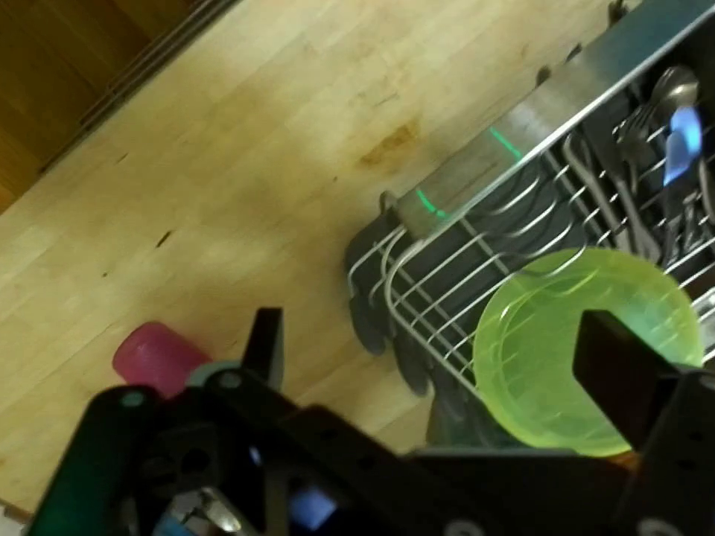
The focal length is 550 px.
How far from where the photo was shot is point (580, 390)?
0.488 metres

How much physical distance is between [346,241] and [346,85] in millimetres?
147

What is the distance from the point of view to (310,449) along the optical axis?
0.087 m

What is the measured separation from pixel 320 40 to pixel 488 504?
0.410 metres

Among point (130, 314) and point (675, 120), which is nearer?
point (675, 120)

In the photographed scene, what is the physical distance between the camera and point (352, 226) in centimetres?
52.2

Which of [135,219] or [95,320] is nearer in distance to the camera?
[135,219]

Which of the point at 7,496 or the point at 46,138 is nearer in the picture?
the point at 7,496

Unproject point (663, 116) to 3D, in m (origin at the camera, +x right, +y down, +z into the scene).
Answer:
(0.254, -0.127, 0.473)

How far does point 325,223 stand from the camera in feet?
1.685

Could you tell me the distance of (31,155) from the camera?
1.320 m

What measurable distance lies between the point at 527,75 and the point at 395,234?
18.1 cm

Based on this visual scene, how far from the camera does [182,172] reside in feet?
1.503

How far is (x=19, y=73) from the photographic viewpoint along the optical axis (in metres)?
1.225

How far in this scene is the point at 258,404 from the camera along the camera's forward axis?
0.106 metres

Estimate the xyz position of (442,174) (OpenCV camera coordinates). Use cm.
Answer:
(6.8, -7.6, 44.8)

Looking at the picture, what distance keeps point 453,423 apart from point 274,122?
39.2 cm
